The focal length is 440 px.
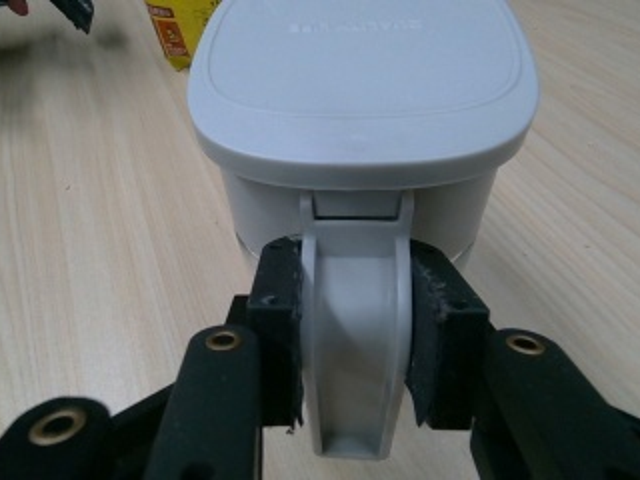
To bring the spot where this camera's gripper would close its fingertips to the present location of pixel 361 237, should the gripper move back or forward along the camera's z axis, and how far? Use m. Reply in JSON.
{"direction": "back", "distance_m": 0.025}

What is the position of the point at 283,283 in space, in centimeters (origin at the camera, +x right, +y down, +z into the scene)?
(-0.7, 0.8, 7.8)

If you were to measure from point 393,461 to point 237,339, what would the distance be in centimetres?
10.8

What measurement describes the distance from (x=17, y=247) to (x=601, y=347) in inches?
10.61

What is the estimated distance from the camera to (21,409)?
162 mm

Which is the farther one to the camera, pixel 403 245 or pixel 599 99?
pixel 599 99

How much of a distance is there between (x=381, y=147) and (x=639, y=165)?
8.90 inches

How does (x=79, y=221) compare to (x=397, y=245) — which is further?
(x=79, y=221)

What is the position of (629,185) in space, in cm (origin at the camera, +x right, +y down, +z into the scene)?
(15.8, -2.8, 22.7)

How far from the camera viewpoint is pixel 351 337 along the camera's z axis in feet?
0.28

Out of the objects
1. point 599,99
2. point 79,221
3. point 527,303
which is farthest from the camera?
point 599,99

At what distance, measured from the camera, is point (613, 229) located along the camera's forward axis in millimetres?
209

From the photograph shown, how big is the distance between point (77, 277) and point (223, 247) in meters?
0.07

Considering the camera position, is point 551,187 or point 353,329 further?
point 551,187

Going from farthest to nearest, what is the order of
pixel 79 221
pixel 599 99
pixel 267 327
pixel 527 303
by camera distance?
1. pixel 599 99
2. pixel 79 221
3. pixel 527 303
4. pixel 267 327

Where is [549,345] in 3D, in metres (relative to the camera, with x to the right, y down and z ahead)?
(0.035, 0.016, 0.068)

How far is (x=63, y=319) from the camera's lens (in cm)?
18.7

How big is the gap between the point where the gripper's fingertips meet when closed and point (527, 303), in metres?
0.11

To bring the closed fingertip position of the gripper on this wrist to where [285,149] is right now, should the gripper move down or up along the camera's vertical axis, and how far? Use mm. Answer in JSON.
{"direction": "up", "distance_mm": 23}

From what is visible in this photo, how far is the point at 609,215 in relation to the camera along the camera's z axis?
0.21 m

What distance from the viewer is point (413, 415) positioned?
158 mm

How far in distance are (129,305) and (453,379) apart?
0.16 metres

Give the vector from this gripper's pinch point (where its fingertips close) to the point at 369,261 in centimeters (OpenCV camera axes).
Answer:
(0.5, -0.2, -2.4)

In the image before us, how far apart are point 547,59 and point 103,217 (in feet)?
1.00

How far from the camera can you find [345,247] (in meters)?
0.09

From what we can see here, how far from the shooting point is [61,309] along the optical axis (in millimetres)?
190

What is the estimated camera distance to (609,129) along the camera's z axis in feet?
0.84
